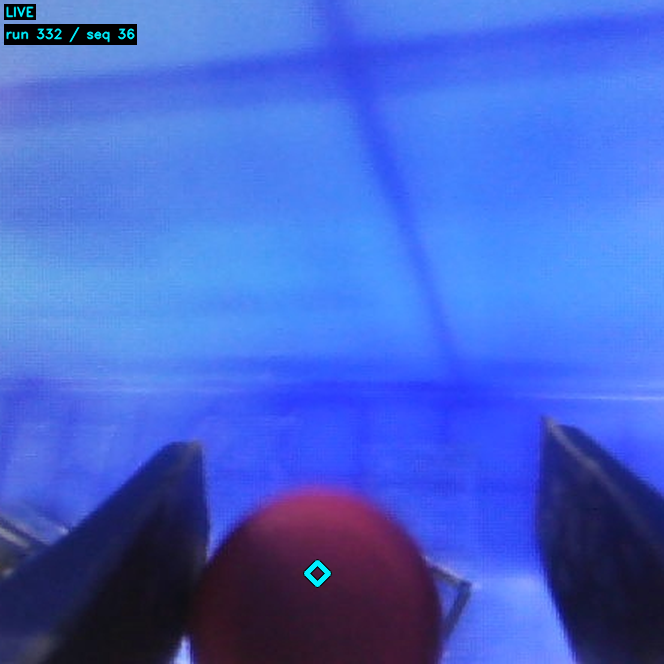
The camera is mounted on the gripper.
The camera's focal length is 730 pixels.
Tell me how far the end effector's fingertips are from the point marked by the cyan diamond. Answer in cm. 2
